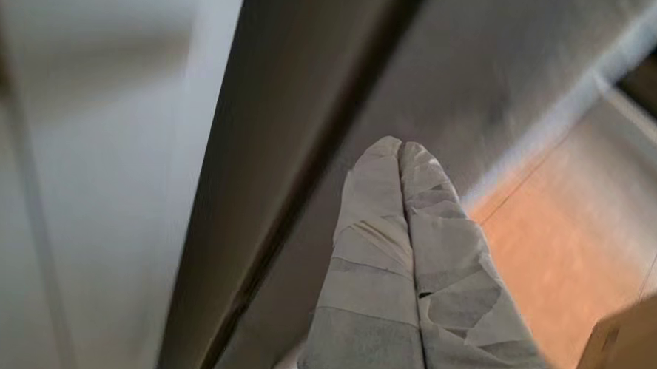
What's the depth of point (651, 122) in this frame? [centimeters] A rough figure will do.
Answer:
~68 centimeters.
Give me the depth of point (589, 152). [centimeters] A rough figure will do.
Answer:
~202 centimeters.
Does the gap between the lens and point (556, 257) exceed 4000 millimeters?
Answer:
No.
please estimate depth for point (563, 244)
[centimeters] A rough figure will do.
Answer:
~165 centimeters.
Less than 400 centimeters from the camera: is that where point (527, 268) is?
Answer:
Yes.
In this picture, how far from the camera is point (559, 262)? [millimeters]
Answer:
~1596 millimeters.
